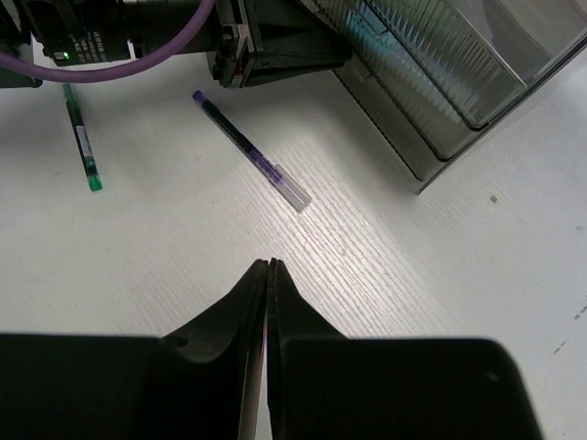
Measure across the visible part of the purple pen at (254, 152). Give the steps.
True size ≈ 14.0 cm
Edges: (196, 91), (306, 206)
Size in the image = √((306 − 196)² + (206 − 91)²) = 159 px
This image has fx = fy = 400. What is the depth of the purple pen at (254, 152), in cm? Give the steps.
Distance = focal length × true size ÷ size in the image = 400 × 14.0 ÷ 159 = 35.2 cm
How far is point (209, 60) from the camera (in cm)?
30.3
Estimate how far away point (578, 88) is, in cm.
36.1
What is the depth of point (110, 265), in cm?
32.9
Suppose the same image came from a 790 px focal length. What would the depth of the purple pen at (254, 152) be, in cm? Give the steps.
Distance = focal length × true size ÷ size in the image = 790 × 14.0 ÷ 159 = 69.6 cm
